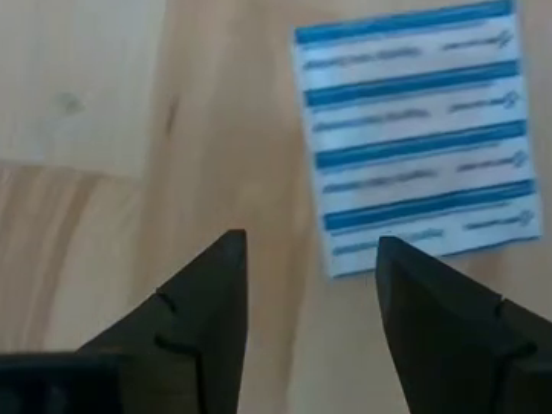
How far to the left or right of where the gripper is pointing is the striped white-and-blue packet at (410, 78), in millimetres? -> right 25 mm
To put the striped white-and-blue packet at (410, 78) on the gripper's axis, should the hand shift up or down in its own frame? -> up
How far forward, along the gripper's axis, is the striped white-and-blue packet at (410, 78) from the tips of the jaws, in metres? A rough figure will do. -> 0.03 m
